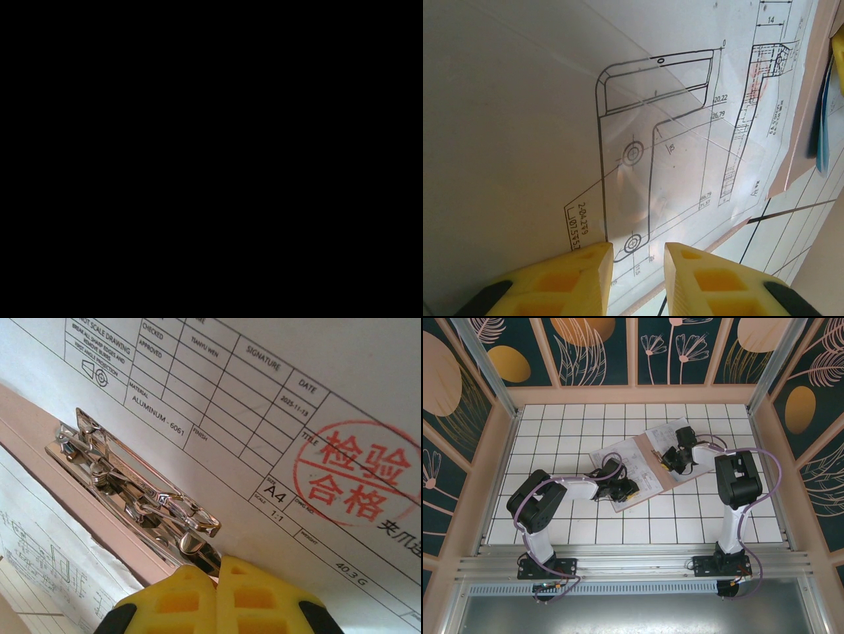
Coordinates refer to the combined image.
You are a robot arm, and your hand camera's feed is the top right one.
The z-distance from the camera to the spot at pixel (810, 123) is 7.5 in.
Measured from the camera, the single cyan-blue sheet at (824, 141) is 8.6 in away.
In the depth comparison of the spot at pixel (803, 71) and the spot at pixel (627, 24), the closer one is the spot at pixel (627, 24).
